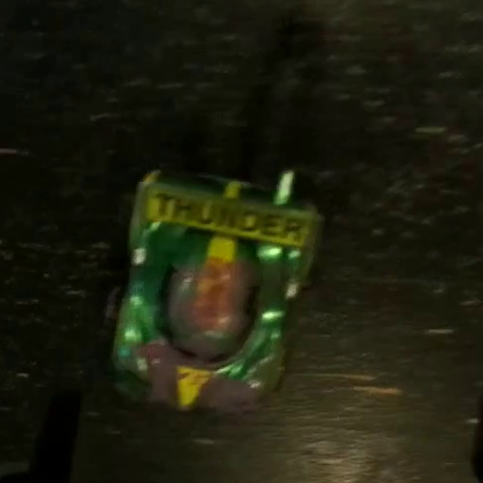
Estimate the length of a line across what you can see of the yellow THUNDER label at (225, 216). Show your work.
Actual span: about 4.7 cm
Edge pixels: (146, 204), (309, 230)
Apparent span = sqrt((309 - 146)^2 + (230 - 204)^2) = 165 px
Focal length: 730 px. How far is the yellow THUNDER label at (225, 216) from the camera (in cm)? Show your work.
Depth = focal length * actual span / apparent span = 730 * 4.7 / 165 = 20.8 cm
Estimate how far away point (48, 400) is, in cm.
26.7
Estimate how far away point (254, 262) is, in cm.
21.0
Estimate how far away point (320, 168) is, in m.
0.242
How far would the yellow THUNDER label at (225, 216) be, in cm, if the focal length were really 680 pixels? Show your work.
Depth = focal length * actual span / apparent span = 680 * 4.7 / 165 = 19.4 cm
